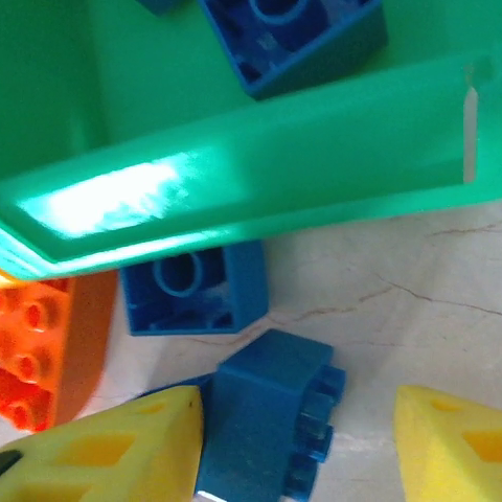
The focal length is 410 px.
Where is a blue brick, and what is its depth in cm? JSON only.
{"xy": [210, 292], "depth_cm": 10.8}
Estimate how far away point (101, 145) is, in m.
0.119
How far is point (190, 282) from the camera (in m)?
0.104
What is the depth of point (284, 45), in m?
0.090
